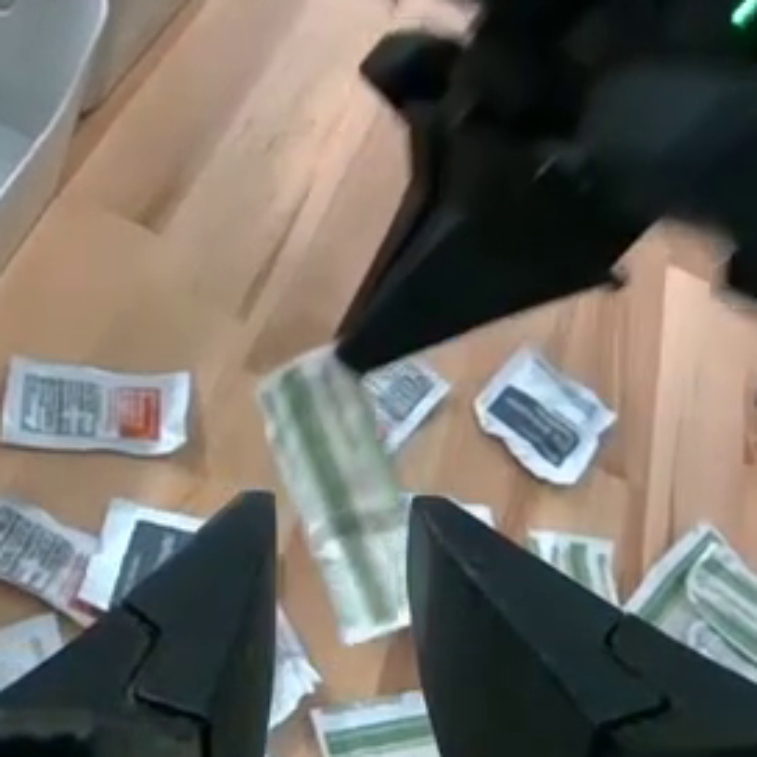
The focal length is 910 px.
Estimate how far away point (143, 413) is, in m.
0.317
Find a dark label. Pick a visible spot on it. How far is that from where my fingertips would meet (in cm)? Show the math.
Where the fingertips would meet: at (353, 551), depth ≈ 11.0 cm
Dark label: at (538, 427), depth ≈ 36.2 cm
Forward = object depth − fingertip depth = 36.2 − 11.0 = 25.2 cm
Right of the fingertips ≈ 9.8 cm
Down from the fingertips ≈ -0.6 cm
Straight-line distance = √(forward² + right² + down²) = √(25.2² + 9.8² + (-0.6)²) = 27.0 cm
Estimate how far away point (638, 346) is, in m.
0.409
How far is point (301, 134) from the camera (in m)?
0.424
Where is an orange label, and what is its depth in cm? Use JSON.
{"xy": [137, 399], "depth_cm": 31.9}
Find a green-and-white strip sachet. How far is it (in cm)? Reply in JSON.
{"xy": [379, 744], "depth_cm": 27.4}
